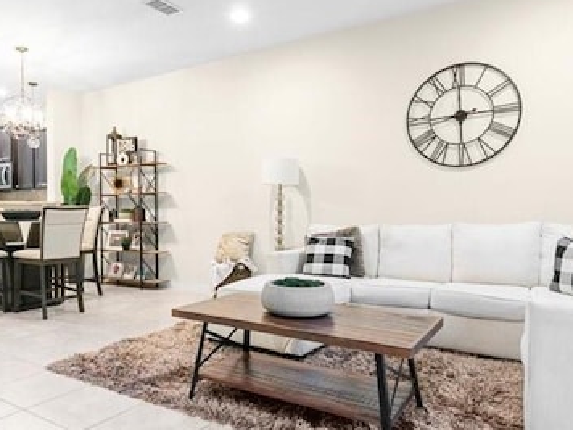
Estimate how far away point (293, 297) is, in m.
2.31
